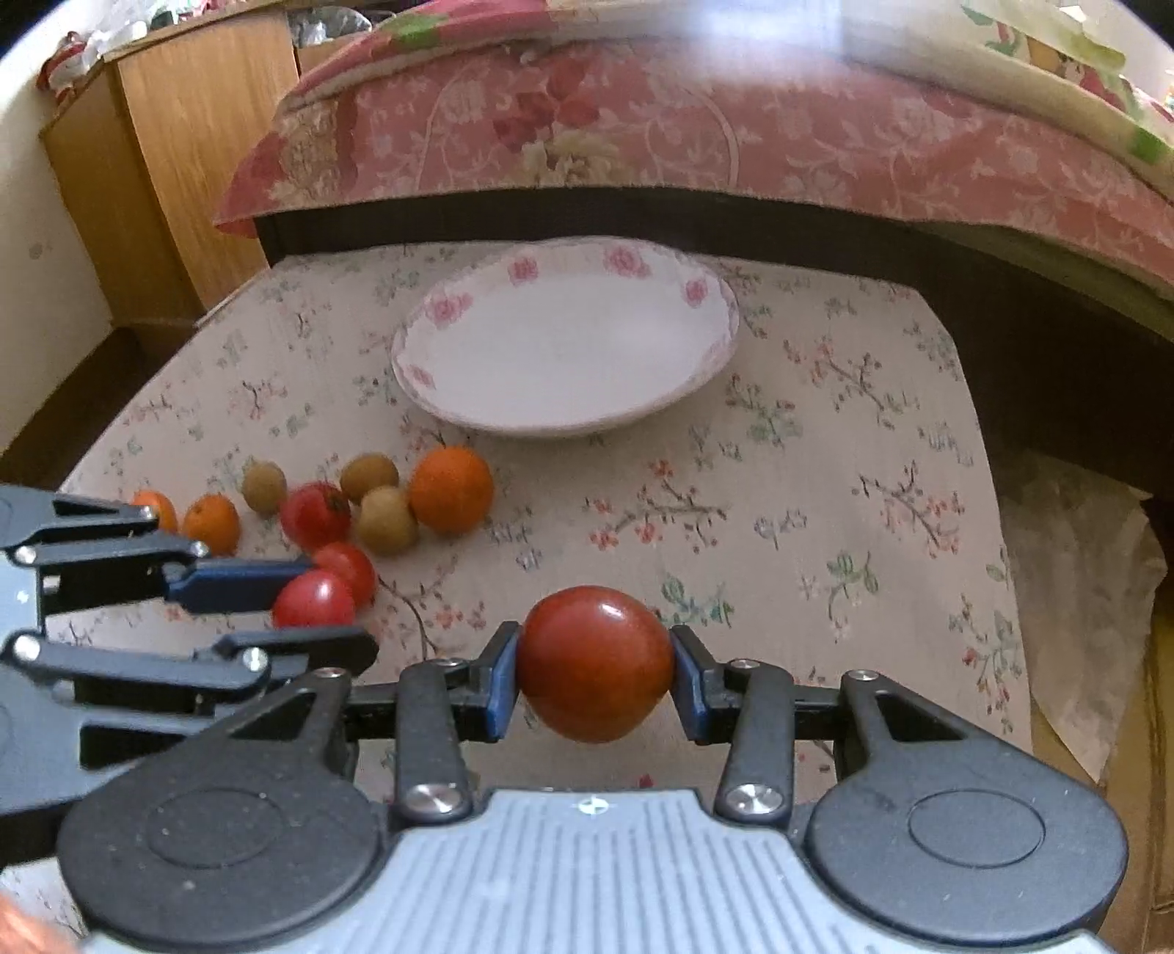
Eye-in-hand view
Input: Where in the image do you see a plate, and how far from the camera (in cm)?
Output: <705, 368>, 21.3 centimeters
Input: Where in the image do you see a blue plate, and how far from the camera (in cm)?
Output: No blue plate visible.
